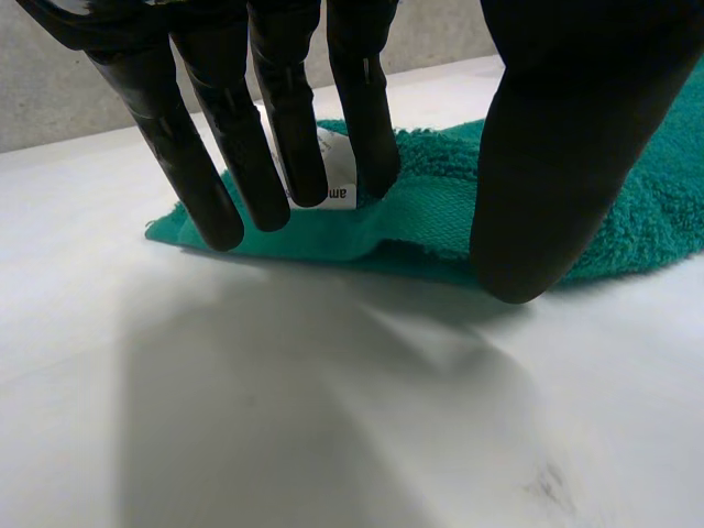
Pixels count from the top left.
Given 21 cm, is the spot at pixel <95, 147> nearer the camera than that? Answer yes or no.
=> no
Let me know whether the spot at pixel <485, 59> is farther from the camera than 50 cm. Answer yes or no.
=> yes
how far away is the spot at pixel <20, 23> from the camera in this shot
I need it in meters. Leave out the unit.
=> 0.505
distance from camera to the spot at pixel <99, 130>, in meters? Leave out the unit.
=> 0.583
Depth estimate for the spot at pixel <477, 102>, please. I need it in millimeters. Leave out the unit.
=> 443
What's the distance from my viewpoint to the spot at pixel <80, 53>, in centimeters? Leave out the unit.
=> 54.4
